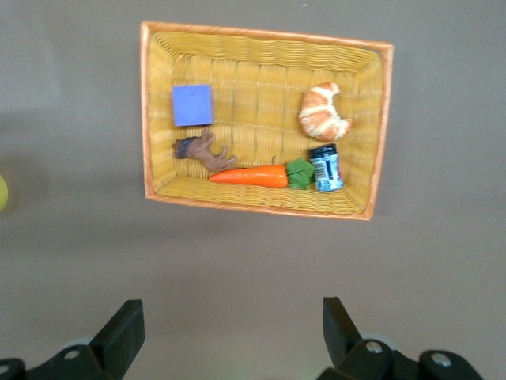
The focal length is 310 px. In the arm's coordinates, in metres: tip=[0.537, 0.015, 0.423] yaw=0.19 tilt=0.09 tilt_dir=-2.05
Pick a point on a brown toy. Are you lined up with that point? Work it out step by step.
Brown toy: pixel (202, 151)
Where the gripper would land: (259, 183)
Gap right in the image ≈ -0.099 m
Gap up in the image ≈ 0.058 m
Image right, in the arm's axes = (cos(yaw), sin(yaw)) = (cos(0.19), sin(0.19)) = (0.982, 0.189)
Image up, in the arm's axes = (-sin(yaw), cos(yaw)) = (-0.189, 0.982)
Move = gap right × image right + gap up × image up = -0.099 × (0.982, 0.189) + 0.058 × (-0.189, 0.982) = (-0.108, 0.038) m
New position = tip + move = (0.537, 0.015) + (-0.108, 0.038) = (0.429, 0.053) m
Distance to move = √((-0.108)² + 0.038²) = 0.114 m
Lined up (within 0.02 m)? 0.114 ≥ 0.02, so no
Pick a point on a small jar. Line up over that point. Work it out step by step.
Small jar: pixel (326, 168)
Where the gripper would land: (259, 183)
Gap right in the image ≈ 0.114 m
Gap up in the image ≈ 0.028 m
Image right, in the arm's axes = (cos(yaw), sin(yaw)) = (cos(0.19), sin(0.19)) = (0.982, 0.189)
Image up, in the arm's axes = (-sin(yaw), cos(yaw)) = (-0.189, 0.982)
Move = gap right × image right + gap up × image up = 0.114 × (0.982, 0.189) + 0.028 × (-0.189, 0.982) = (0.107, 0.049) m
New position = tip + move = (0.537, 0.015) + (0.107, 0.049) = (0.644, 0.064) m
Distance to move = √(0.107² + 0.049²) = 0.118 m
Lined up before the move (within 0.02 m)? 0.118 ≥ 0.02, so no
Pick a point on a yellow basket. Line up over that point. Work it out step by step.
Yellow basket: pixel (151, 111)
Where the gripper would land: (259, 183)
Gap right in the image ≈ -0.172 m
Gap up in the image ≈ 0.126 m
Image right, in the arm's axes = (cos(yaw), sin(yaw)) = (cos(0.19), sin(0.19)) = (0.982, 0.189)
Image up, in the arm's axes = (-sin(yaw), cos(yaw)) = (-0.189, 0.982)
Move = gap right × image right + gap up × image up = -0.172 × (0.982, 0.189) + 0.126 × (-0.189, 0.982) = (-0.193, 0.091) m
New position = tip + move = (0.537, 0.015) + (-0.193, 0.091) = (0.344, 0.106) m
Distance to move = √((-0.193)² + 0.091²) = 0.213 m
Lined up before the move (within 0.02 m)? 0.213 ≥ 0.02, so no
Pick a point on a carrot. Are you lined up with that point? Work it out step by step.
Carrot: pixel (249, 176)
Where the gripper would land: (259, 183)
Gap right in the image ≈ -0.017 m
Gap up in the image ≈ 0.011 m
Image right, in the arm's axes = (cos(yaw), sin(yaw)) = (cos(0.19), sin(0.19)) = (0.982, 0.189)
Image up, in the arm's axes = (-sin(yaw), cos(yaw)) = (-0.189, 0.982)
Move = gap right × image right + gap up × image up = -0.017 × (0.982, 0.189) + 0.011 × (-0.189, 0.982) = (-0.019, 0.008) m
New position = tip + move = (0.537, 0.015) + (-0.019, 0.008) = (0.518, 0.023) m
Distance to move = √((-0.019)² + 0.008²) = 0.021 m
Lined up (within 0.02 m)? 0.021 ≥ 0.02, so no
